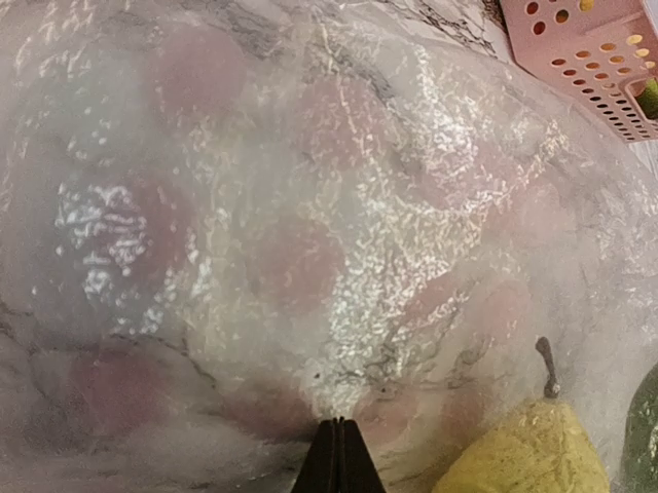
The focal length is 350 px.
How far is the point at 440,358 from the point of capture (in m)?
0.118

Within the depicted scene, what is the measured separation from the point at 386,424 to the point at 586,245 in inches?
7.23

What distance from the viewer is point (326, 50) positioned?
101 millimetres

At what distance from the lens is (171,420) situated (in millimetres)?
75

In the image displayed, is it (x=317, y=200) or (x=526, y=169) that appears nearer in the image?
(x=317, y=200)

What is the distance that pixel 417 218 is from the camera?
115 millimetres

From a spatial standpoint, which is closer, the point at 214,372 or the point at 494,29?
the point at 214,372

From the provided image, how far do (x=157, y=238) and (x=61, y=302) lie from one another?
2.9 cm

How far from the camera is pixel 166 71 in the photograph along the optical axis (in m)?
0.077

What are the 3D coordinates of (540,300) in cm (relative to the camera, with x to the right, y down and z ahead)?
(10.4, 2.4, 15.5)

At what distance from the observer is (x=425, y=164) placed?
0.119 m

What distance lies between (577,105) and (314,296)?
22.9cm

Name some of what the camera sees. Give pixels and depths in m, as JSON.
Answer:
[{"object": "pink basket", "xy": [586, 72], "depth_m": 0.144}]

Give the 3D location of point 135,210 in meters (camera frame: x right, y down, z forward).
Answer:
(-0.048, -0.011, 0.074)

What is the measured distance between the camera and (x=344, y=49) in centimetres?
10.5

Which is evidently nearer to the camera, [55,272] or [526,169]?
[55,272]

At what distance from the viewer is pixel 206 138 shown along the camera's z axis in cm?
8.3

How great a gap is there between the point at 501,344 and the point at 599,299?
0.139 meters
